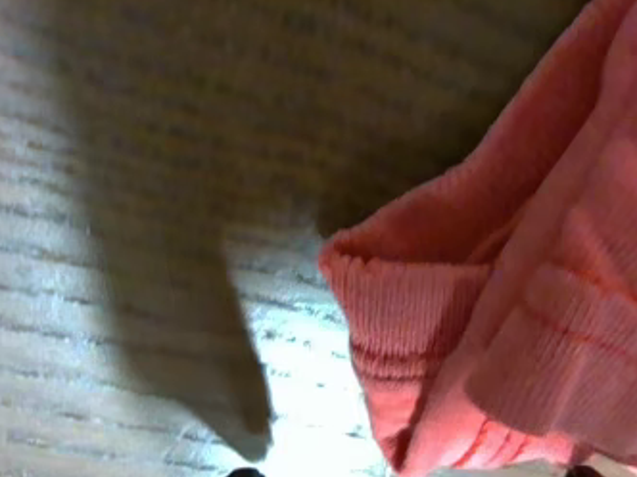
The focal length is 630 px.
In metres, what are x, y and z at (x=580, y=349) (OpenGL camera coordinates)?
(0.036, -0.015, -0.081)

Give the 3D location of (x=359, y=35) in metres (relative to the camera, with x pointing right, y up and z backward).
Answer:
(0.005, 0.025, -0.077)

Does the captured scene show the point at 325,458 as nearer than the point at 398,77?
No

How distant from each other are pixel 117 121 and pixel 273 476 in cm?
6.1

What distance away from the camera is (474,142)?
3.26 inches

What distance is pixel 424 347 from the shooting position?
8.8 cm

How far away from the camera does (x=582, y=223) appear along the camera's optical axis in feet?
0.257

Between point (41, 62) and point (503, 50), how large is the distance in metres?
0.055

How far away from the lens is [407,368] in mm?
89

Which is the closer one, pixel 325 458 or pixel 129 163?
pixel 129 163

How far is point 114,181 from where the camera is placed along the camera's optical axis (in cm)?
8.4

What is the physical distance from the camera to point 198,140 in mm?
82

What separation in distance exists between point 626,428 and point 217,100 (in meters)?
0.073

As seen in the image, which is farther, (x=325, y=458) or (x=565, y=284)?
(x=325, y=458)

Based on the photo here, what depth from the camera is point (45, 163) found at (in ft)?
0.272

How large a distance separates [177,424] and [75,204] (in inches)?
1.47

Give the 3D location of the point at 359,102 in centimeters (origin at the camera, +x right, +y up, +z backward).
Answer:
(0.6, 1.7, -8.1)

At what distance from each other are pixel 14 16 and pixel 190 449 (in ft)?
0.213

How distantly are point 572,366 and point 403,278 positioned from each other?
1.04 inches

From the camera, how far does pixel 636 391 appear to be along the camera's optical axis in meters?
0.082

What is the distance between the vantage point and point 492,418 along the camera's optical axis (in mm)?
86
